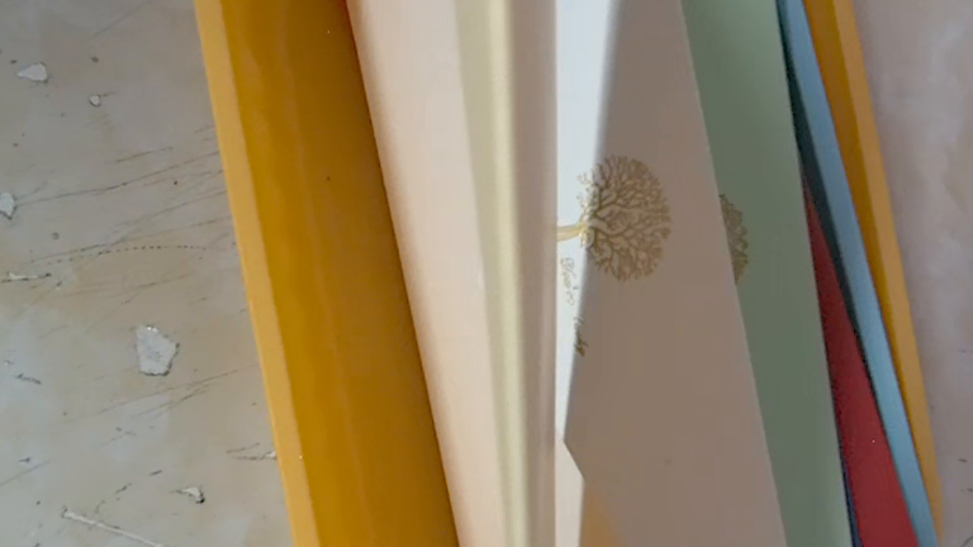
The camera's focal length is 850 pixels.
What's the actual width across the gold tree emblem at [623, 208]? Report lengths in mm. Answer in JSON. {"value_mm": 21}
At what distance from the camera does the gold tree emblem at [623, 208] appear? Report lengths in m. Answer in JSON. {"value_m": 0.186}
